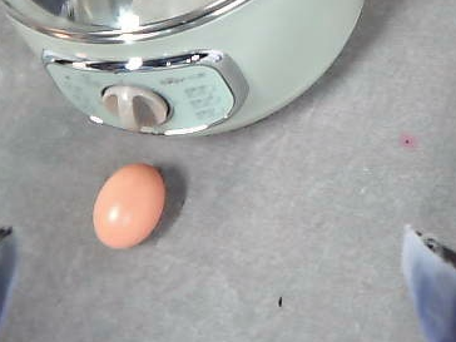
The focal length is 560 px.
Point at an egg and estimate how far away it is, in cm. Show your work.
Pixel: (128, 208)
Edge pixels: (112, 247), (145, 164)
Apparent span = √((145 - 112)² + (247 - 164)²) = 89 px
Physical span ≈ 5.8 cm
Distance from the camera = focal length · physical span / apparent span = 560 · 5.8 / 89 = 36.5 cm
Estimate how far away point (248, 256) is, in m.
0.362
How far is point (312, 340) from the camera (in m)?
0.332
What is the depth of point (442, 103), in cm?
37.4
